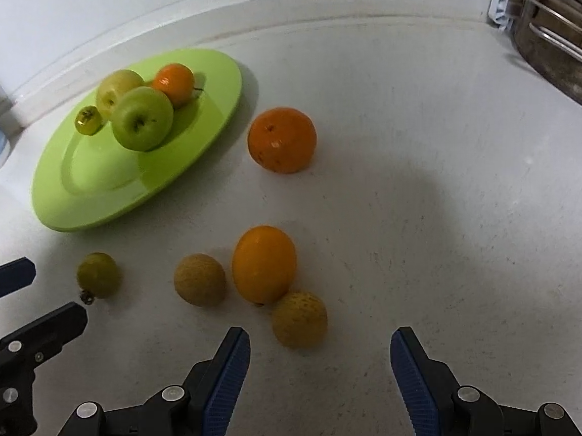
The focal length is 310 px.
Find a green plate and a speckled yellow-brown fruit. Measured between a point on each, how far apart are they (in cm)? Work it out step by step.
Green plate: at (89, 181), depth ≈ 20.3 cm
Speckled yellow-brown fruit: at (300, 316), depth ≈ 13.3 cm
Difference in the image plane ≈ 20.2 cm
Depth difference = 20.3 - 13.3 = 7.0 cm
Straight-line distance = sqrt(difference in the image plane^2 + depth difference^2) = sqrt(20.2^2 + 7.0^2) = 21.4 cm
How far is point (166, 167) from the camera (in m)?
0.19
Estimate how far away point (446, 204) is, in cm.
18.2
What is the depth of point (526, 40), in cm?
24.8
